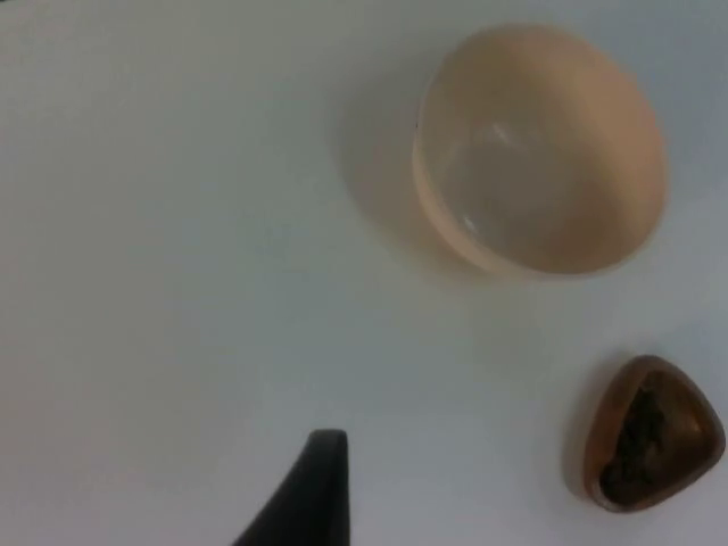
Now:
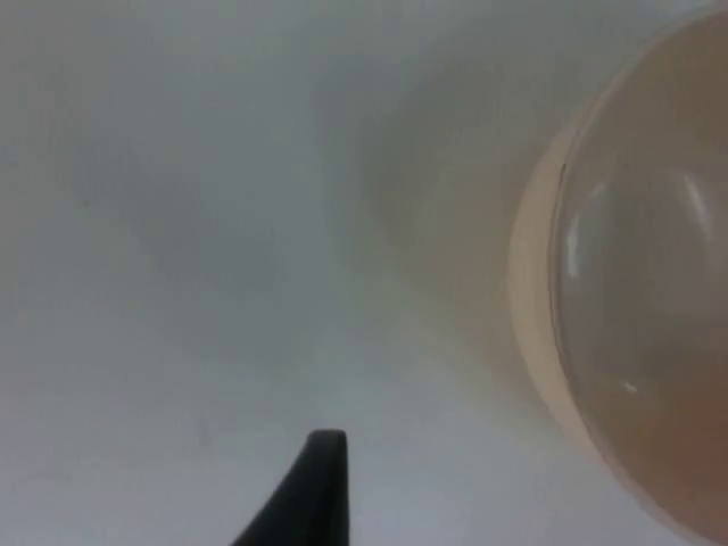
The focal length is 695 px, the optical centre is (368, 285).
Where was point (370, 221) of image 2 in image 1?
[346, 190]
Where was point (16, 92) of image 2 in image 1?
[156, 168]
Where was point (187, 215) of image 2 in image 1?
[252, 208]
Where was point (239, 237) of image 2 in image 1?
[281, 212]
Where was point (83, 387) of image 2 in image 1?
[225, 302]
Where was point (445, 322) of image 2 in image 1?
[402, 233]
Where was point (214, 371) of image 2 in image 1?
[288, 282]
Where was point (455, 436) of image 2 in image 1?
[426, 291]
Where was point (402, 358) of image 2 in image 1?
[385, 256]
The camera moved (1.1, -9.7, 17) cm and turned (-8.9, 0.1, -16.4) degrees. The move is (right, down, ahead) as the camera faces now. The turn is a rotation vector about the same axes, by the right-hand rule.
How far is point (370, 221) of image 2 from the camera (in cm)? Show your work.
Same point in image 1: (346, 190)
Lens distortion: small
Corrected for the turn = (346, 190) rotated by (8.9, -0.1, 16.4) degrees = (388, 76)
Shift in y = 76 - 221 = -145 px
Pixels from centre = 76 - 285 = -209 px
Depth = (focal length · move down - pixels from centre · move ahead) / shift = (695 · (-9.7) - (-209) · 17) / (-145) = (-6741.5 - (-3553)) / (-145) = -3188.5 / (-145) = 22.0 cm
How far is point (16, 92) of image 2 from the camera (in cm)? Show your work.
Same point in image 1: (156, 168)
Lens distortion: small
Corrected for the turn = (156, 168) rotated by (8.9, -0.1, 16.4) degrees = (204, -5)
Shift in x = 204 - 16 = 188 px
Pixels from centre = 204 - 368 = -164 px
Depth = (focal length · move right - pixels from centre · move ahead) / shift = (695 · 1.1 - (-164) · 17) / 188 = (764.5 - (-2788)) / 188 = 3552.5 / 188 = 18.9 cm
